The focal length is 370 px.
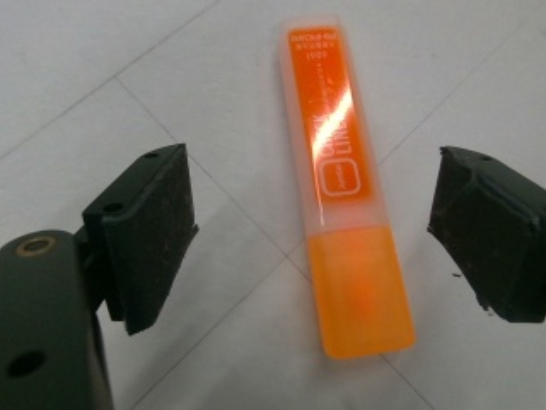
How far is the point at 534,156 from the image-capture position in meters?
0.137

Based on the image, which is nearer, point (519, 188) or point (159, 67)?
point (519, 188)

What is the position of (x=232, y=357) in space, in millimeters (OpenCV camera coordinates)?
(-13, 48, 117)

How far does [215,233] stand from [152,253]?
46mm

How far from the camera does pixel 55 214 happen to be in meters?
0.127

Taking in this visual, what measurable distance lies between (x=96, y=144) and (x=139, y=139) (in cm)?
1.5

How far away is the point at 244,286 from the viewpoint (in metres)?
0.123

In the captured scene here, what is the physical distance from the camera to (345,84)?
12.4cm

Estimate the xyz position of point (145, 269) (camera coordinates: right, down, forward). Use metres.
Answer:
(-0.027, 0.014, 0.079)

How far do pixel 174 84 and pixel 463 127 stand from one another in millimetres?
111

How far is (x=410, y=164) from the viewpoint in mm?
135

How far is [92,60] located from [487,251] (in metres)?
0.146

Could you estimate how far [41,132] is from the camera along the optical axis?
134mm

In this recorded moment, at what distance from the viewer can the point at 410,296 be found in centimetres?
12.3

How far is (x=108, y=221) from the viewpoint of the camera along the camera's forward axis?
72mm

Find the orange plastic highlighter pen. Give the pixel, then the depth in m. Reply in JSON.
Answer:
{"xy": [345, 197], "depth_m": 0.113}

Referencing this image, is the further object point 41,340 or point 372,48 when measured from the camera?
point 372,48

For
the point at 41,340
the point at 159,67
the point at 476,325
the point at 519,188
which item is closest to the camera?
the point at 41,340
